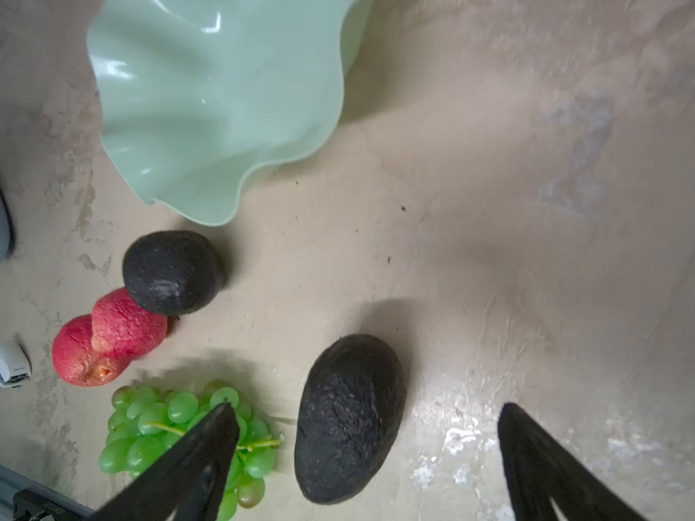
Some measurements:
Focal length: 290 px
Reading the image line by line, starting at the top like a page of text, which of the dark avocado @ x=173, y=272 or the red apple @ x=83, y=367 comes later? the red apple
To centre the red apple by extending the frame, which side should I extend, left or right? left
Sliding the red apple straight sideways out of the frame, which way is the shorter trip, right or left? left
